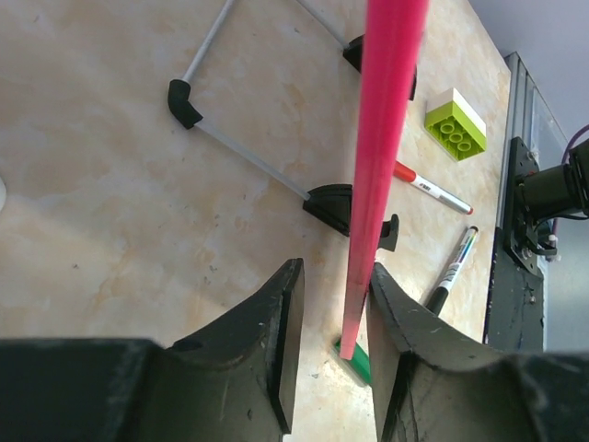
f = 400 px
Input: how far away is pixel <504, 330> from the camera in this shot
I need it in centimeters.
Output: Close to 38.9 centimeters.
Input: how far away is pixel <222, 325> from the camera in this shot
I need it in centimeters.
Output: Close to 8.9 centimeters.
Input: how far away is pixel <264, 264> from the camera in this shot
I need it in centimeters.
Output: Close to 23.1 centimeters.
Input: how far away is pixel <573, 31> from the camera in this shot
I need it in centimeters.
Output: Close to 59.2 centimeters.
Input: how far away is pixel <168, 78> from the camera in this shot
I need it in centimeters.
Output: Close to 22.1 centimeters.
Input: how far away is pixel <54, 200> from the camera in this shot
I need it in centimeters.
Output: Close to 17.4 centimeters.
